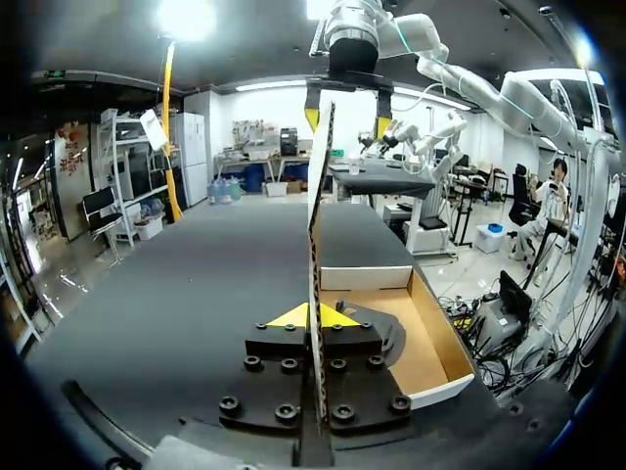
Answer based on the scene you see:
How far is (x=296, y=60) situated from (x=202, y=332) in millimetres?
4997

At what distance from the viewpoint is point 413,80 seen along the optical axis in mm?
3607

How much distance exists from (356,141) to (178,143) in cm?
390.4

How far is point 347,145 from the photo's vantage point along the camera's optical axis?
456.2 centimetres

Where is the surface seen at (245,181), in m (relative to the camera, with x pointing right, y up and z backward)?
(-1.530, 1.081, -4.353)

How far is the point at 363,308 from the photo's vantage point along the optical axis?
0.228 m

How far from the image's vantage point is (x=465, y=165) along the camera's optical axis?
15.230 feet

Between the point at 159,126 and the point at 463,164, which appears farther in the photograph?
the point at 463,164

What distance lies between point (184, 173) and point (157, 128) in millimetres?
3060

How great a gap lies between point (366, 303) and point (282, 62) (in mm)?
4972

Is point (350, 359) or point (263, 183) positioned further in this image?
point (263, 183)

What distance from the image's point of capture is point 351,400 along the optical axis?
1.79 inches

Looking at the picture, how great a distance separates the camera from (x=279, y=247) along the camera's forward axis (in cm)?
43.0

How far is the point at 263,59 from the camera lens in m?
3.214

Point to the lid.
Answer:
[319,186]

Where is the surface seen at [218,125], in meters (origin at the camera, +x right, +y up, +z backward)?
(-2.322, 2.522, -4.161)

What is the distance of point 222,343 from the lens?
0.659ft

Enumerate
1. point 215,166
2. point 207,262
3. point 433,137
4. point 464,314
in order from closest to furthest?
point 207,262
point 464,314
point 433,137
point 215,166
